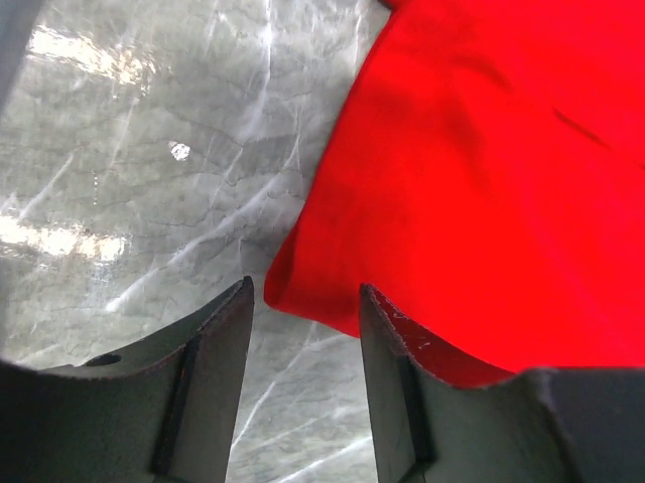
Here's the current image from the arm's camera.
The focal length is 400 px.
Determine whether the gripper is lined up with the red cloth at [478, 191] to a tolerance of 4.8 cm. (yes/no)

no

i need the depth for the red cloth
(Unit: cm)

17.6 cm

